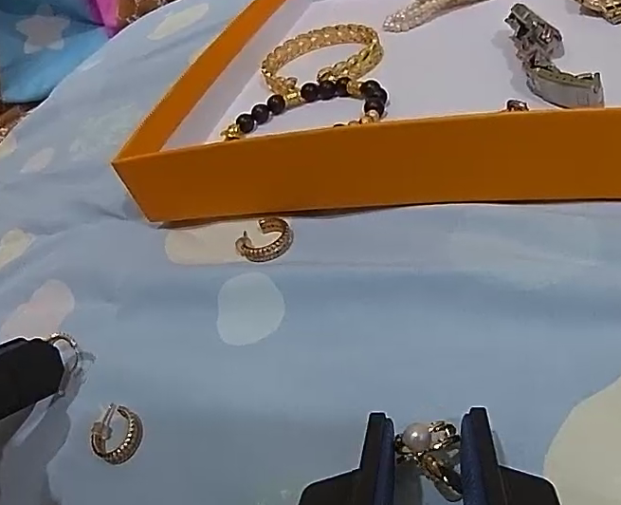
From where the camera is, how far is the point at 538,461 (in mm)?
112

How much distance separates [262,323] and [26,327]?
0.117m

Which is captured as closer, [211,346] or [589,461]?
[589,461]

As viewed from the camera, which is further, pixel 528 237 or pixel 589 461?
pixel 528 237

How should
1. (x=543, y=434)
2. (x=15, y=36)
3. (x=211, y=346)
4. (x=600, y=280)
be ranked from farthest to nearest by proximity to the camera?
(x=15, y=36) → (x=211, y=346) → (x=600, y=280) → (x=543, y=434)

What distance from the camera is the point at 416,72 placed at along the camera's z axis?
0.244 meters

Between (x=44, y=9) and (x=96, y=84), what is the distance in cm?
30.4

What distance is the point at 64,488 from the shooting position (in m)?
0.158

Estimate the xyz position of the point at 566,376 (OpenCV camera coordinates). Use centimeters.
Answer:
(5.8, 2.8, 12.3)

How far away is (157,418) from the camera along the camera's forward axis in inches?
6.44

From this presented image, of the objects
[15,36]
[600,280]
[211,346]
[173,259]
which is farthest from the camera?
[15,36]

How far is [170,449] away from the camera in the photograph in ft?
0.505

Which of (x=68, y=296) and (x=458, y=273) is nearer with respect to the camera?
(x=458, y=273)

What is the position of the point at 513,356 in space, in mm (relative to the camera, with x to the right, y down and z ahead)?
(48, 25, 133)

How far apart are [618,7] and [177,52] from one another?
10.67 inches

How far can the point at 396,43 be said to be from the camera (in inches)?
10.60

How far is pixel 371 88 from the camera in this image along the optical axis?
0.758ft

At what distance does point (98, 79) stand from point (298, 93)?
0.225 meters

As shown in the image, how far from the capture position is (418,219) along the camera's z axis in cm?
17.6

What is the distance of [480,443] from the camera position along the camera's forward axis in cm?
10.1

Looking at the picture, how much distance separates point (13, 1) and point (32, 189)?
0.400m

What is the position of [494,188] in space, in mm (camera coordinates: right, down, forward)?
(53, -19, 164)

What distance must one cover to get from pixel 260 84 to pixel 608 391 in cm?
22.1
